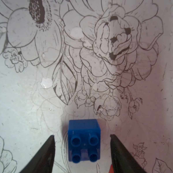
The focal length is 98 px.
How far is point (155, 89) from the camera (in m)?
0.113
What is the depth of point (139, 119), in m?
0.116
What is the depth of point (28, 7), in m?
0.093
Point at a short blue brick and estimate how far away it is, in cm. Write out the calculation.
Pixel: (83, 129)
Edges: (68, 141), (100, 140)
Apparent span = sqrt((100 - 68)^2 + (141 - 140)^2) = 32 px
True span: about 3.0 cm
Distance = focal length * true span / apparent span = 98 * 3.0 / 32 = 9.2 cm
